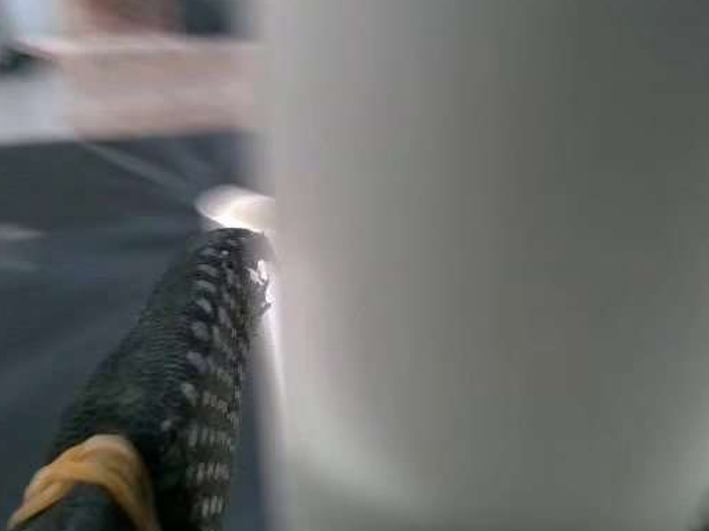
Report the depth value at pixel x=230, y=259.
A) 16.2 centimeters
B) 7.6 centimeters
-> B) 7.6 centimeters
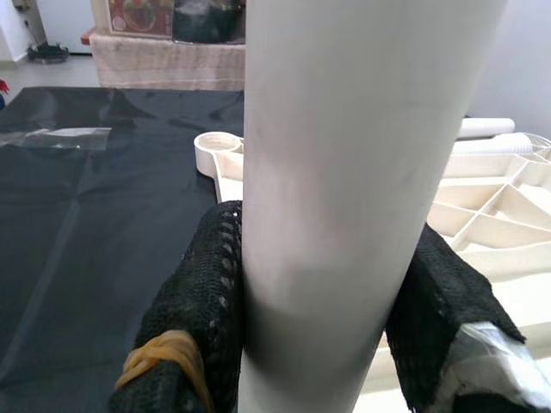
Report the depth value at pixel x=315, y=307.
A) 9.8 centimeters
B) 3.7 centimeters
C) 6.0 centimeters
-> C) 6.0 centimeters
